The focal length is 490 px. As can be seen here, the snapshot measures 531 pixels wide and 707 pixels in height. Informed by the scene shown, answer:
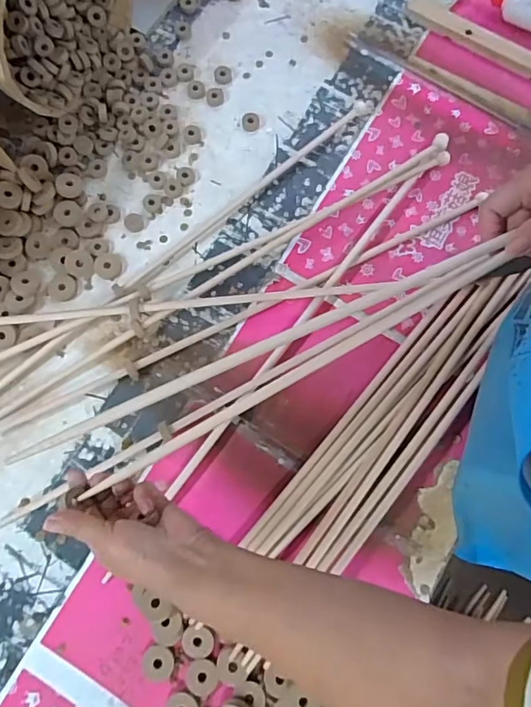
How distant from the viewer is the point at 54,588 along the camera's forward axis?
582 millimetres

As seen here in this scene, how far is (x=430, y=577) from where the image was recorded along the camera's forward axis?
590mm

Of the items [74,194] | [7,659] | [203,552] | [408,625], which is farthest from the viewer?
[74,194]

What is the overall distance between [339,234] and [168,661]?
1.780 feet

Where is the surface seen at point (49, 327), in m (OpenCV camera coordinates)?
(-0.277, -0.036, 0.623)

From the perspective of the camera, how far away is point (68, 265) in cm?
63.6

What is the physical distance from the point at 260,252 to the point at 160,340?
0.173m

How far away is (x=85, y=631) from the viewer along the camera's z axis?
0.570 meters

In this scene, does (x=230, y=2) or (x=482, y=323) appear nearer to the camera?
(x=482, y=323)

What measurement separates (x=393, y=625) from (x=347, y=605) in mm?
33

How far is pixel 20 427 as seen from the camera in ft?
2.007

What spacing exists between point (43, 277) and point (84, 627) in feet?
1.375

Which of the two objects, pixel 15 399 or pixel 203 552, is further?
pixel 15 399

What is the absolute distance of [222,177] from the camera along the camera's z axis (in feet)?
2.198

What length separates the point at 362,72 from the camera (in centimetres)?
69.3

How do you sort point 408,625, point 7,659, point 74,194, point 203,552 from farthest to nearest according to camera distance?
point 74,194
point 7,659
point 203,552
point 408,625

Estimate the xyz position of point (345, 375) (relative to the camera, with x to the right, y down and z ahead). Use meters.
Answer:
(0.098, 0.024, 0.627)

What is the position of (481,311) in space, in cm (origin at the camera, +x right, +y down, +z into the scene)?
(26.1, -5.5, 60.6)

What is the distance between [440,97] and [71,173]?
53.3 cm

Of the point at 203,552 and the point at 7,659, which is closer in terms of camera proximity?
the point at 203,552

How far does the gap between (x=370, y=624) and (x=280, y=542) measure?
0.239m

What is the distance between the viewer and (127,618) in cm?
57.5

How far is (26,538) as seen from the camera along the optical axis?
0.590 meters
